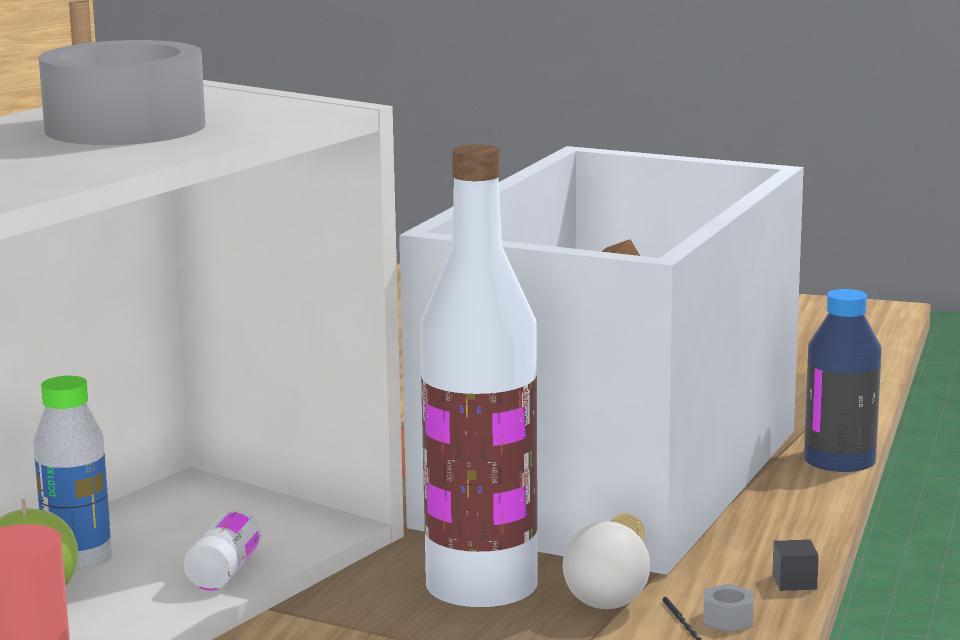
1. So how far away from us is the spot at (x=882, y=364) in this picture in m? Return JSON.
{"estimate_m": 1.80}
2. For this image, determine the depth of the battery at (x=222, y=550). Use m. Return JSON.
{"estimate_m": 1.32}
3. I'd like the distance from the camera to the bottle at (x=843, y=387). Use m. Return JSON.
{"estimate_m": 1.54}
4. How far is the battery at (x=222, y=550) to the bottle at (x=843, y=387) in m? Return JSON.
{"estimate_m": 0.51}
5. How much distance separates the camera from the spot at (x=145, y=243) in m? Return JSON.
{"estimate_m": 1.46}
